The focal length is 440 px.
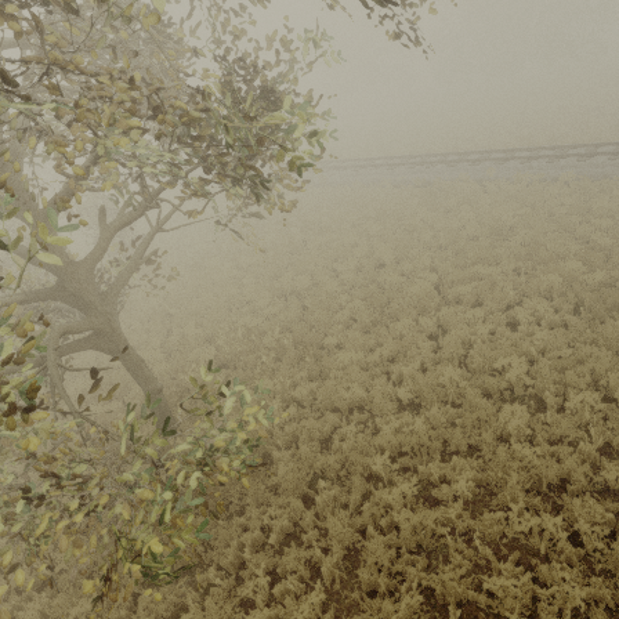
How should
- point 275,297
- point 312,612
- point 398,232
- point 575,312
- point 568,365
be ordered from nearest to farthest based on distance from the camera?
point 312,612 < point 568,365 < point 575,312 < point 275,297 < point 398,232

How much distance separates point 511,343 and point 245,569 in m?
6.76

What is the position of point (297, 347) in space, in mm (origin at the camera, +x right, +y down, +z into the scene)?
(-287, 1050, 12266)

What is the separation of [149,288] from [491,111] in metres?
30.3

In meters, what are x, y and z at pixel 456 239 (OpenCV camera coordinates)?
(5.14, -2.43, 14.98)

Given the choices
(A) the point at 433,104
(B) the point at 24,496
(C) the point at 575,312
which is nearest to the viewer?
(B) the point at 24,496

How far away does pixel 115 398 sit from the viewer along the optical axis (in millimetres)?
12217

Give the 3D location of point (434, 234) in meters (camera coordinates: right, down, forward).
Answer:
(4.76, -2.85, 16.37)

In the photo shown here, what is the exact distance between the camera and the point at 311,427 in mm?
8738

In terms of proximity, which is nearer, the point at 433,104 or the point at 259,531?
the point at 259,531

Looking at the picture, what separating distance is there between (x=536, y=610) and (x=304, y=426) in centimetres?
498

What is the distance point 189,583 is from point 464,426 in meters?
5.51

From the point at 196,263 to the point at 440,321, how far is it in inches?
445

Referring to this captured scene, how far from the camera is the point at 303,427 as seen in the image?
9.16 metres

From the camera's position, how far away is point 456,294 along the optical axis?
40.3 feet

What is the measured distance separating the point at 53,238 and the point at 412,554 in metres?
6.34

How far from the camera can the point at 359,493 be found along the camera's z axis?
303 inches

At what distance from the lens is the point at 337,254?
16.6 metres

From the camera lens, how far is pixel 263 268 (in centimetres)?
1734

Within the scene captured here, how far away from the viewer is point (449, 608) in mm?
5605

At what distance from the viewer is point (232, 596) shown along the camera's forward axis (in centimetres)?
637

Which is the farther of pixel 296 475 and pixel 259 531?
pixel 296 475

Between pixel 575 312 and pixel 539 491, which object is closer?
pixel 539 491
